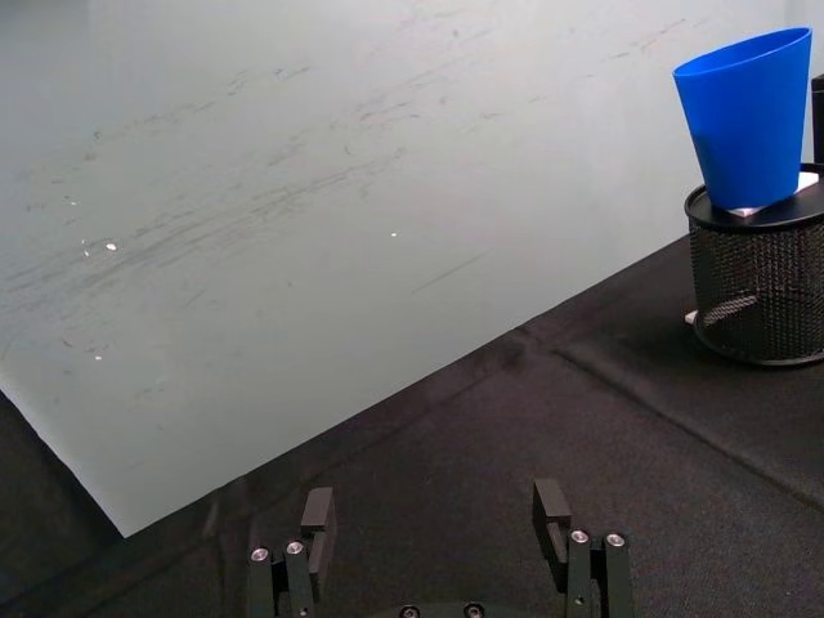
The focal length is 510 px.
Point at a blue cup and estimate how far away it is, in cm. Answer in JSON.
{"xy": [742, 90], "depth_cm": 25.1}
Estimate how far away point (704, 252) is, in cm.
30.9
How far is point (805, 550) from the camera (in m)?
0.214
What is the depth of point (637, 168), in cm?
81.6
